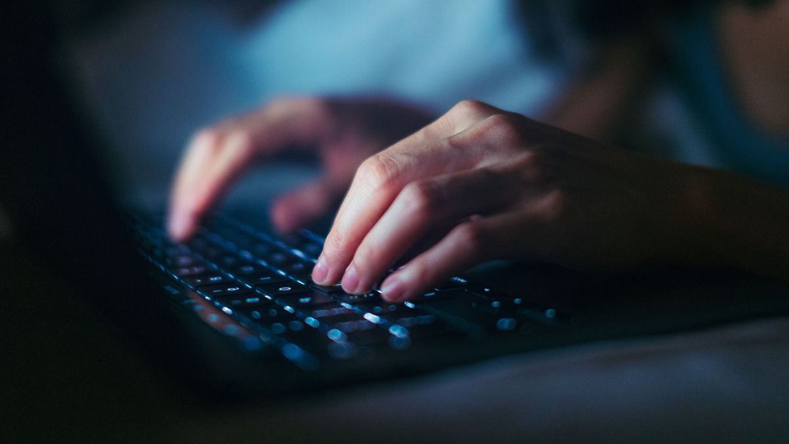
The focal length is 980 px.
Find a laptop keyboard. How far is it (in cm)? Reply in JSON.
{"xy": [312, 307], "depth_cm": 38.6}
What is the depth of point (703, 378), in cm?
35.0
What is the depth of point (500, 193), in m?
0.442
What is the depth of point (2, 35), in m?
0.329
